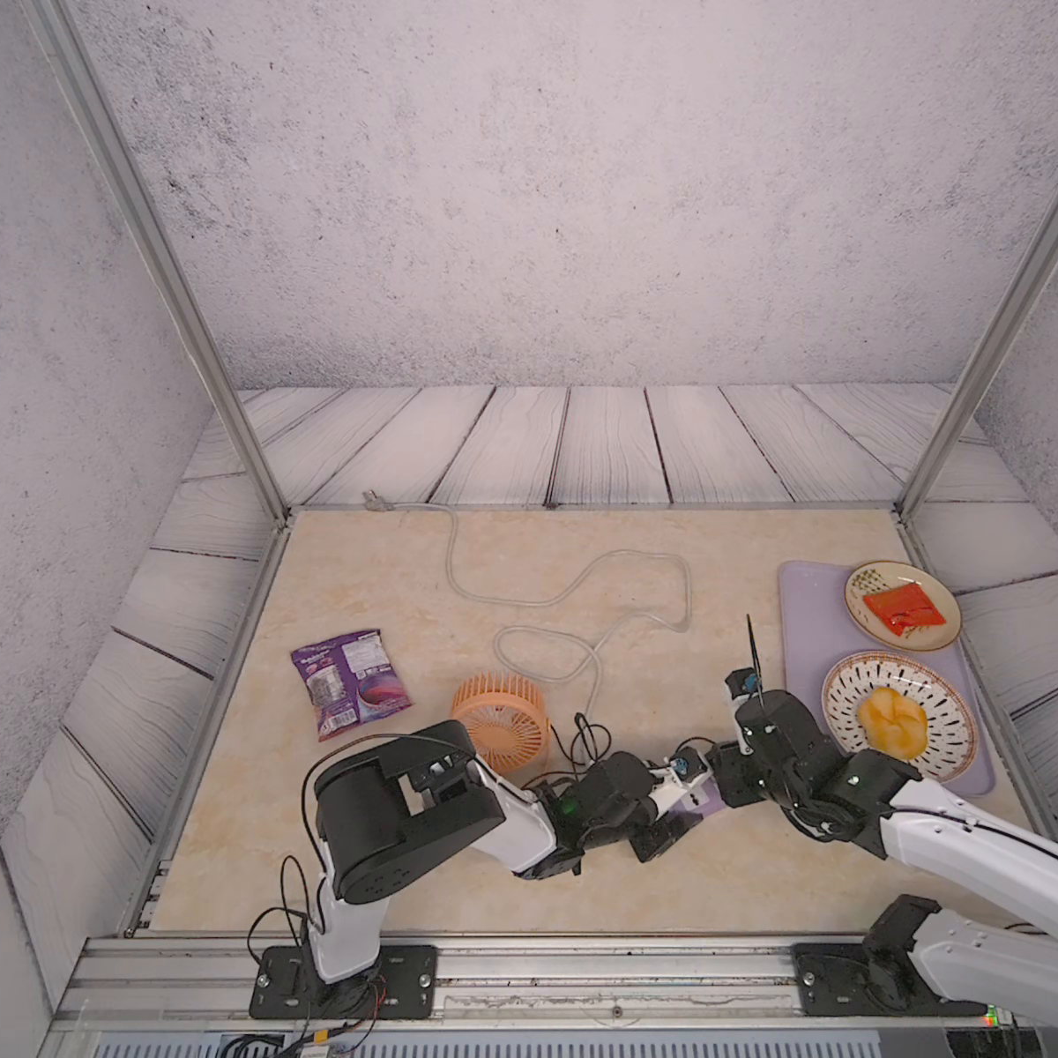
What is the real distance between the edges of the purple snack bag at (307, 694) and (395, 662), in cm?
13.0
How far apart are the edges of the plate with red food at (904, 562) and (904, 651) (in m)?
0.157
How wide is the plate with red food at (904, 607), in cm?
16.9
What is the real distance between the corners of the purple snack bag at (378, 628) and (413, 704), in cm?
14.1
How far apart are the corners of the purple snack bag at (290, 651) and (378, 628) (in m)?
0.134
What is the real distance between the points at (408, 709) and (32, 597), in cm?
46.6
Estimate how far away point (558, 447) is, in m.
1.167
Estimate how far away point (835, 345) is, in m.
1.022
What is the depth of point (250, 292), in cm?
95.5
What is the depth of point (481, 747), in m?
0.861
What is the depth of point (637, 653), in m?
1.034
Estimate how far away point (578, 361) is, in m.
1.045
